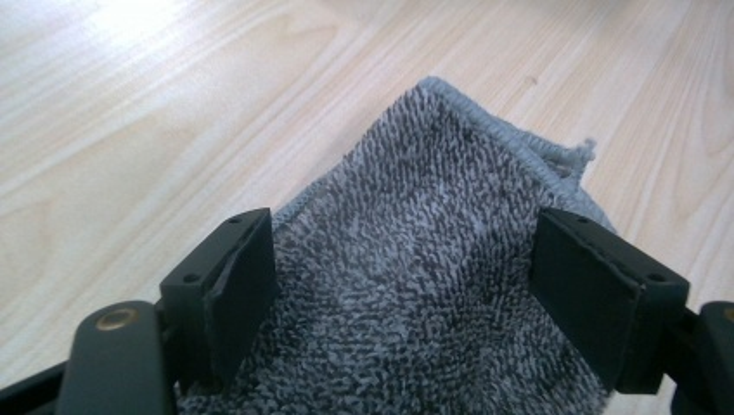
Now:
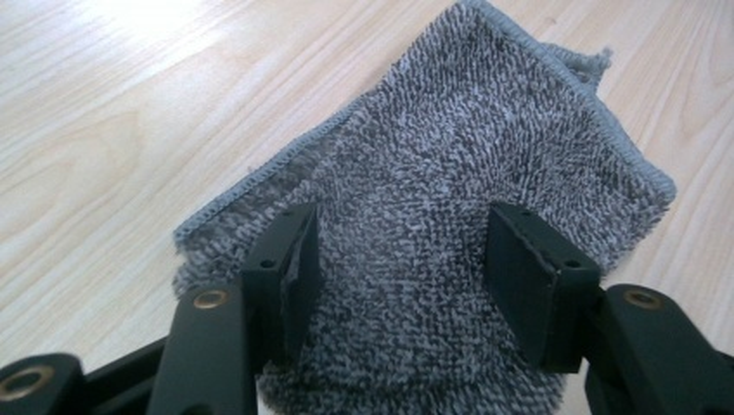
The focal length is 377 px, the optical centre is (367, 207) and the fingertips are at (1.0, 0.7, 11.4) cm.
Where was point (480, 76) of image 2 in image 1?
[446, 171]
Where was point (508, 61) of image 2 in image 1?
[477, 154]
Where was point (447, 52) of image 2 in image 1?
[407, 144]
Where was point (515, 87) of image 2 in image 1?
[485, 188]
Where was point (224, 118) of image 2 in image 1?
[154, 208]
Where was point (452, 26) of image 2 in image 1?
[412, 115]
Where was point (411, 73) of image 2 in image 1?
[364, 170]
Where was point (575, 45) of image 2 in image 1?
[558, 112]
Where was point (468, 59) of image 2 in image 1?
[432, 151]
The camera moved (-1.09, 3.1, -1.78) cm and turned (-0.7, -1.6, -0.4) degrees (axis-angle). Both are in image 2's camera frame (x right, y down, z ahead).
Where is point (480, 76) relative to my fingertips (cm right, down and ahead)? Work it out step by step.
Same point in image 1: (446, 171)
Lens distortion: small
Corrected for the turn = (446, 171) rotated by (0.7, 1.6, 0.4) degrees = (457, 167)
Shift in y = 167 - 76 = 91 px
Pixels from centre = 167 - 207 = -40 px
Depth = (focal length × move down - pixels from centre × move ahead) / shift = (377 × 3.1 - (-40) × (-1.78)) / 91 = (1168.7 - 71.2) / 91 = 1097.5 / 91 = 12.1 cm
Right of the camera = (x - centre x) × depth / focal length = (480 - 367) × 12.1 / 377 = 3.6 cm
Down from the camera = (y - centre y) × depth / focal length = (76 - 207) × 12.1 / 377 = -4.2 cm
From the fingertips = (right, down, depth) - fingertips = (3.6, -4.2, 12.1) - (1.0, 0.7, 11.4) = (2.6, -4.9, 0.7) cm
Would closing now pinch that exact spot? no
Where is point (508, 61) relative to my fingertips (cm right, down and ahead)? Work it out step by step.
Same point in image 1: (477, 154)
Lens distortion: small
Corrected for the turn = (477, 154) rotated by (0.7, 1.6, 0.4) degrees = (489, 150)
Shift in y = 150 - 61 = 89 px
Pixels from centre = 150 - 207 = -57 px
Depth = (focal length × move down - pixels from centre × move ahead) / shift = (377 × 3.1 - (-57) × (-1.78)) / 89 = (1168.7 - 101.46) / 89 = 1067.24 / 89 = 12.0 cm
Right of the camera = (x - centre x) × depth / focal length = (508 - 367) × 12.0 / 377 = 4.5 cm
Down from the camera = (y - centre y) × depth / focal length = (61 - 207) × 12.0 / 377 = -4.6 cm
From the fingertips = (right, down, depth) - fingertips = (4.5, -4.6, 12.0) - (1.0, 0.7, 11.4) = (3.5, -5.3, 0.6) cm
Would closing now pinch that exact spot? no
